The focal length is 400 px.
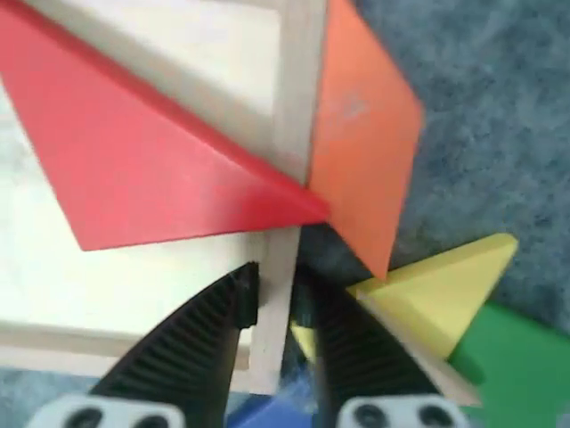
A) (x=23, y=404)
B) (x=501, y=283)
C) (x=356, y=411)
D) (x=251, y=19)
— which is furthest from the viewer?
(x=23, y=404)

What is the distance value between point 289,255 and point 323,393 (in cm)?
4.1

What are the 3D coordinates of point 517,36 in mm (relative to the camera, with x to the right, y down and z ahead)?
(55, -40, 94)

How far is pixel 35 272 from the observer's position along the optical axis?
130 millimetres

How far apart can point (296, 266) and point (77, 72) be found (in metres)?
0.077

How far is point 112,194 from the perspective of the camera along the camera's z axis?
0.107 m

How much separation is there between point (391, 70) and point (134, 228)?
0.254 feet

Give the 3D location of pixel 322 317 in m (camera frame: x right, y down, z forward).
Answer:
(0.011, 0.027, 0.102)

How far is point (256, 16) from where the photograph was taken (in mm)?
96

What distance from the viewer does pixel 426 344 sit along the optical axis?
4.82 inches

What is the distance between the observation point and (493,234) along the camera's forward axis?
115 millimetres

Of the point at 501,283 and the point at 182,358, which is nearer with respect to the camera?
the point at 182,358

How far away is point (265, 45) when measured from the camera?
0.324 ft

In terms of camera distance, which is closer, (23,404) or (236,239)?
(236,239)

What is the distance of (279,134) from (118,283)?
7.2 cm

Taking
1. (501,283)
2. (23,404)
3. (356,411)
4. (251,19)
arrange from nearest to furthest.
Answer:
(356,411), (251,19), (501,283), (23,404)

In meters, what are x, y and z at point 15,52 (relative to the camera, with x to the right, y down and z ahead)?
(-0.061, -0.036, 0.094)

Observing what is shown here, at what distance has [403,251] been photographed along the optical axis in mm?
119

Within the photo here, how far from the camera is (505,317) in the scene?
0.117 metres

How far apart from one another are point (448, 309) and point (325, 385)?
5.3 cm

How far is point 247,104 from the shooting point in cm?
10.5

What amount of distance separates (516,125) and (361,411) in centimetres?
7.8

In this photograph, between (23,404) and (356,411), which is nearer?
(356,411)
